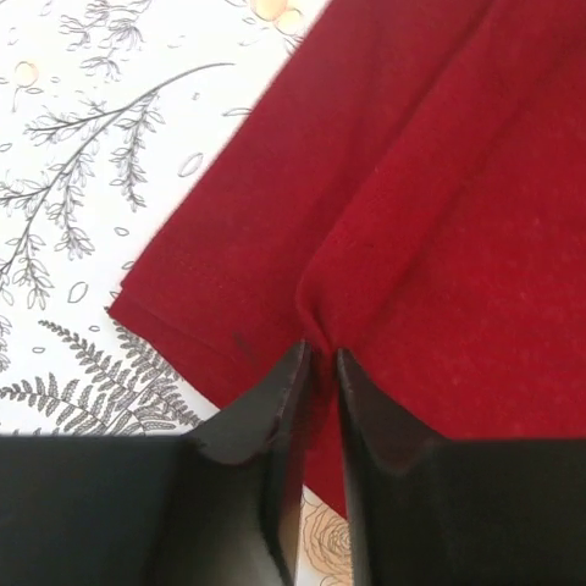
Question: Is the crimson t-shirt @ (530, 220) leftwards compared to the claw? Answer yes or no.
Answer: no

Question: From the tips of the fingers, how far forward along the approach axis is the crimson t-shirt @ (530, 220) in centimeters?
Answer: 4

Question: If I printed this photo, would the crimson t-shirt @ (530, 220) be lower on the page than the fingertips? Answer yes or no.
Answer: no

